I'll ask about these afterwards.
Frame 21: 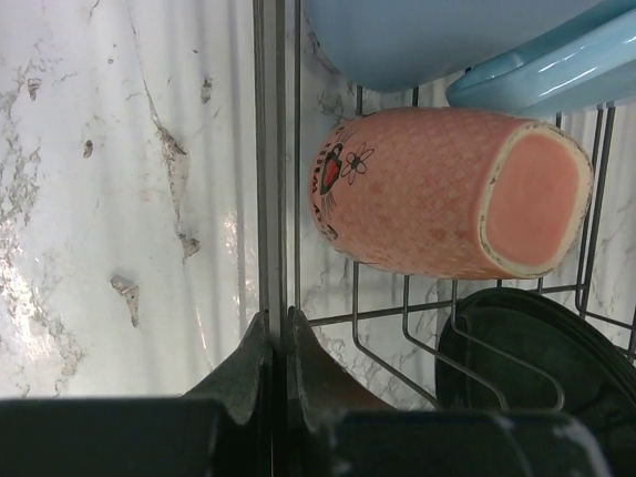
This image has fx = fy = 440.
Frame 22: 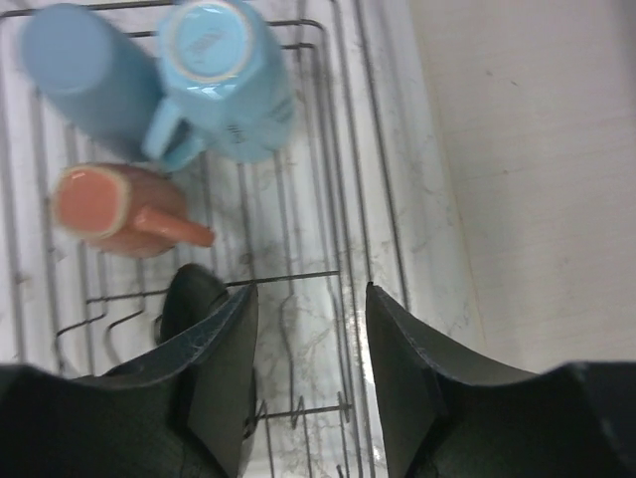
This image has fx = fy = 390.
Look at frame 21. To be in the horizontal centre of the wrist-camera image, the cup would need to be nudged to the left.
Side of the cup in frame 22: left.
